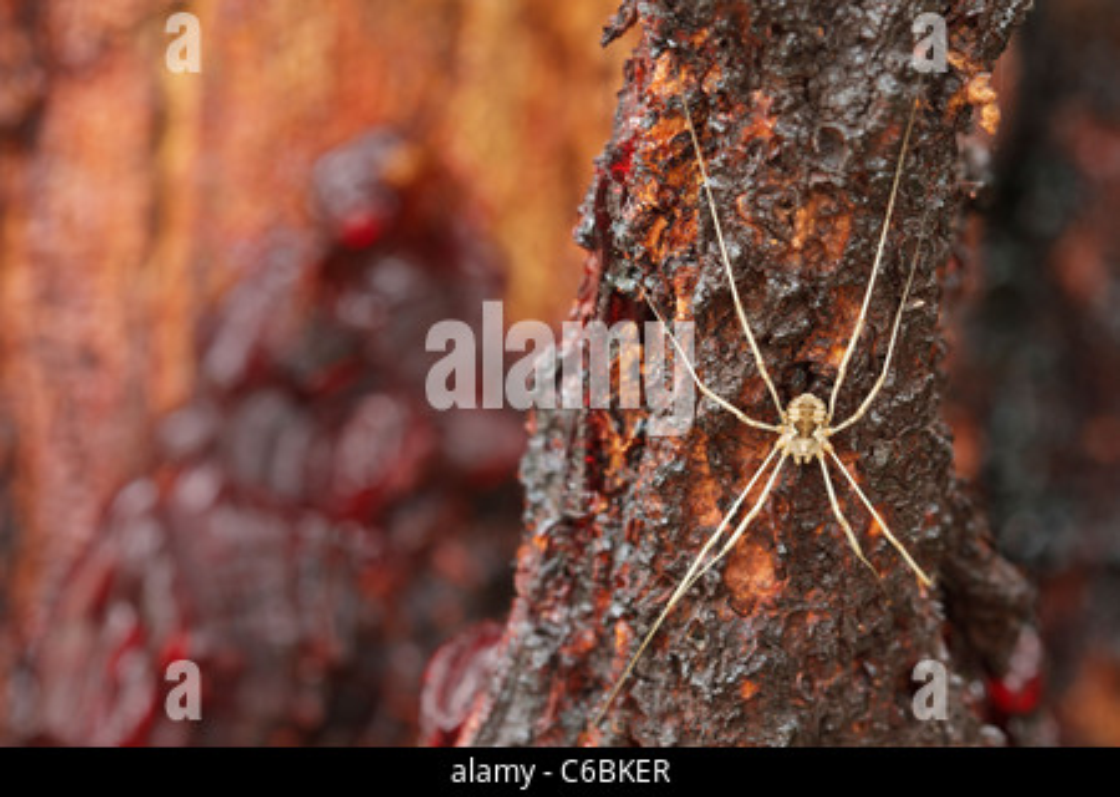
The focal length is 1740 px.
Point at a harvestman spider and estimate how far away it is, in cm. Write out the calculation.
Pixel: (797, 414)
Endpoints: (598, 723), (917, 100)
Apparent size = sqrt((917 - 598)**2 + (723 - 100)**2) = 700 px
Physical size ~ 7.3 cm
Depth = focal length * physical size / apparent size = 1740 * 7.3 / 700 = 18.1 cm
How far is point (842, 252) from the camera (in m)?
0.178
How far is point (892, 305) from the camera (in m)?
0.182
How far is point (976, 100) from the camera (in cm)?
17.6
